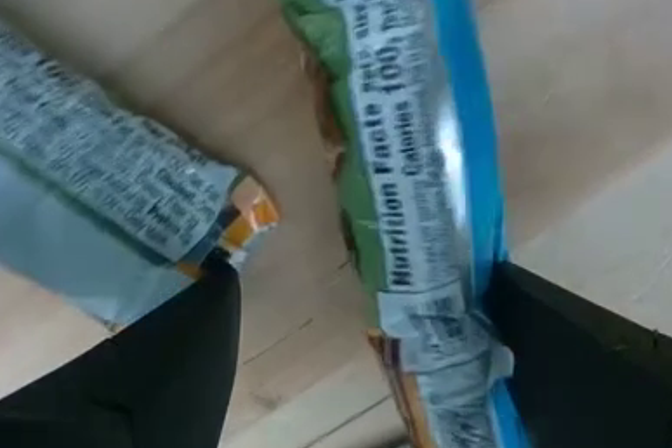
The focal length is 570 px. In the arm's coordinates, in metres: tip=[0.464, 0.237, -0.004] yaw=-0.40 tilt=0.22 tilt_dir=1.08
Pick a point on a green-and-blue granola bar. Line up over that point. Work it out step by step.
Green-and-blue granola bar: pixel (403, 150)
Where the gripper would land: (377, 291)
Offset right in the picture ≈ 0.000 m
Offset up in the picture ≈ 0.029 m
Picture right, in the arm's axes = (cos(yaw), sin(yaw)) = (cos(-0.40), sin(-0.40)) = (0.921, -0.389)
Picture up, in the arm's axes = (-sin(yaw), cos(yaw)) = (0.389, 0.921)
Move = offset right * picture right + offset up * picture up = 0.000 * (0.921, -0.389) + 0.029 * (0.389, 0.921) = (0.011, 0.027) m
Goal = tip + move = (0.464, 0.237) + (0.011, 0.027) = (0.475, 0.264) m
Length of the move = sqrt(0.011^2 + 0.027^2) = 0.029 m
Lined up to begin with (within 0.02 m)? 0.029 >= 0.02, so no
